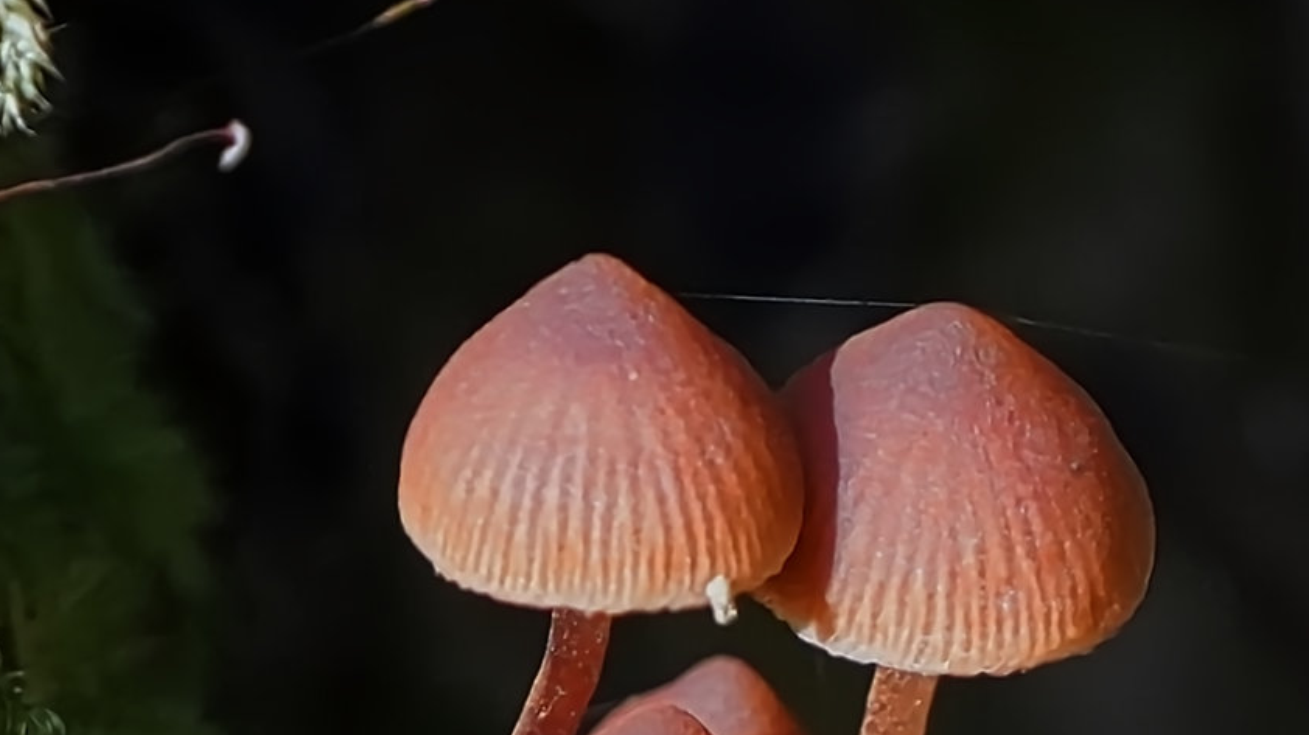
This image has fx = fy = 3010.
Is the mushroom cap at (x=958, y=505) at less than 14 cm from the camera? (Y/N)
Y.

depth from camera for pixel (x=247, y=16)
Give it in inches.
Pixel (x=247, y=16) sits about 5.7 in away.

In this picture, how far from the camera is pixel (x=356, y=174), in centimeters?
That's 15.2 cm.

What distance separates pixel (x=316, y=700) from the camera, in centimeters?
Approximately 15.7 cm.

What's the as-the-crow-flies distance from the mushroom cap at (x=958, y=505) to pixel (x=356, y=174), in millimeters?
Around 59 mm, point to point.

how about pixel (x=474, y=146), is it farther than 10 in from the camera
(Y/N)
N.

